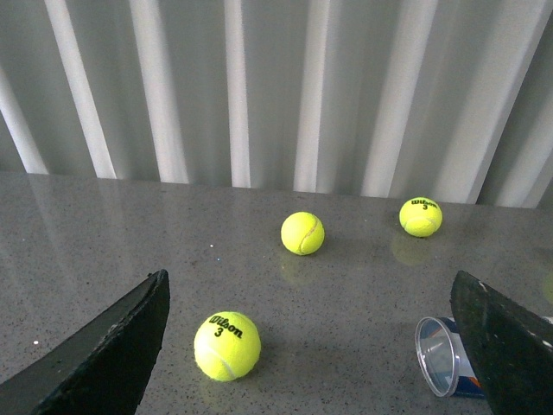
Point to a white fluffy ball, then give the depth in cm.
white fluffy ball not found

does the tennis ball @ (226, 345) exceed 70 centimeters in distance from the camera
no

